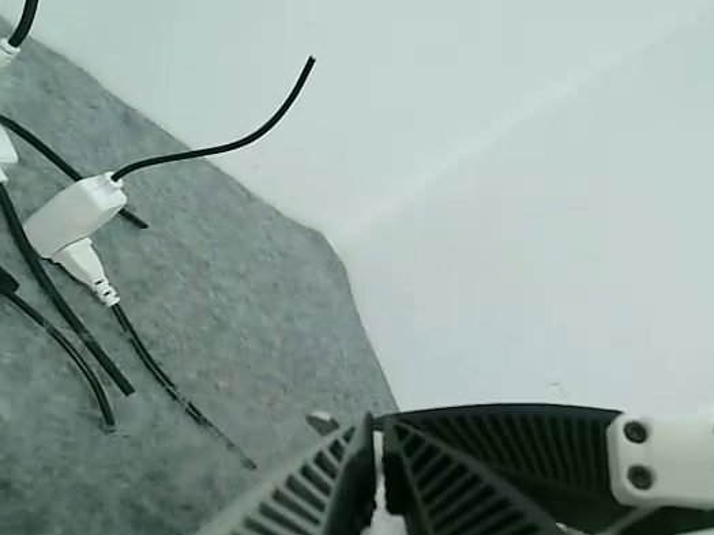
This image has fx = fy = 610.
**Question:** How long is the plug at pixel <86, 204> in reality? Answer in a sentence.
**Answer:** It's about 2.1 inches long.

